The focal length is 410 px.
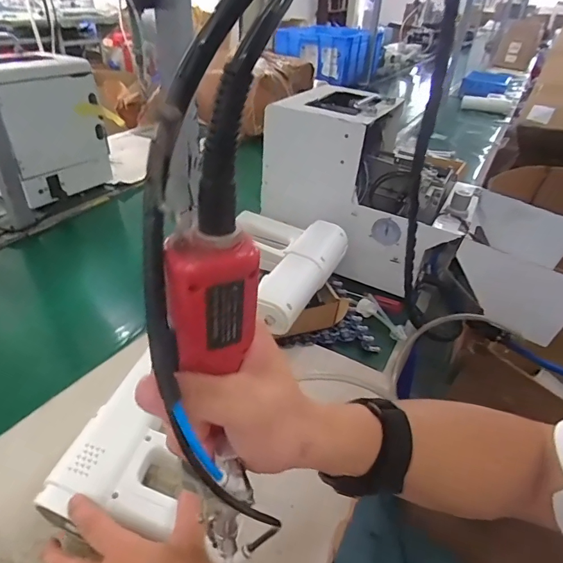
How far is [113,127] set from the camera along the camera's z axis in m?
0.953

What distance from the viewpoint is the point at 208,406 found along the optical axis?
0.633ft

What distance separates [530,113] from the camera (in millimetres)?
1923

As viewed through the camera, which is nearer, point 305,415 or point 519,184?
point 305,415

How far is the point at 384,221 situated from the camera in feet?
2.140

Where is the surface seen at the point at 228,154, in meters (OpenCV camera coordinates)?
(-0.021, -0.051, 0.165)

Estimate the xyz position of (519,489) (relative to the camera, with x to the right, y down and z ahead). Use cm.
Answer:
(18.4, 16.1, 31.8)

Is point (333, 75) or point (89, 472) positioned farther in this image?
point (333, 75)

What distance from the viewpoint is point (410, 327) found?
580 millimetres

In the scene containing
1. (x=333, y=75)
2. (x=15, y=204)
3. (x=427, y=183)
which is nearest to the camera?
(x=427, y=183)

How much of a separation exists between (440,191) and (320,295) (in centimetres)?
25.3

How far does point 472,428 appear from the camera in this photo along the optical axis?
0.332 meters

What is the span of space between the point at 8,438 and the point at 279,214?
501mm

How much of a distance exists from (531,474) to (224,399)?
0.887 ft

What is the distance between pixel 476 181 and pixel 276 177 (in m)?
1.265

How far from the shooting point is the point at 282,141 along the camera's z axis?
2.193 ft

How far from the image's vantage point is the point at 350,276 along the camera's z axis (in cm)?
73.3

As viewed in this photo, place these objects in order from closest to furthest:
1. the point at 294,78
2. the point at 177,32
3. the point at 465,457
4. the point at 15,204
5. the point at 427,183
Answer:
the point at 465,457, the point at 177,32, the point at 427,183, the point at 15,204, the point at 294,78

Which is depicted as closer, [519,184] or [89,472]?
[89,472]

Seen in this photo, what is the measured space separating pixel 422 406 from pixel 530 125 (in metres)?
1.904

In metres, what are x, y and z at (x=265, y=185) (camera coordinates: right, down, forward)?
(-0.028, -0.169, 0.723)

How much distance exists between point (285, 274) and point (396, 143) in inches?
41.26

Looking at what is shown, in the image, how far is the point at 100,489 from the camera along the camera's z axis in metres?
0.371
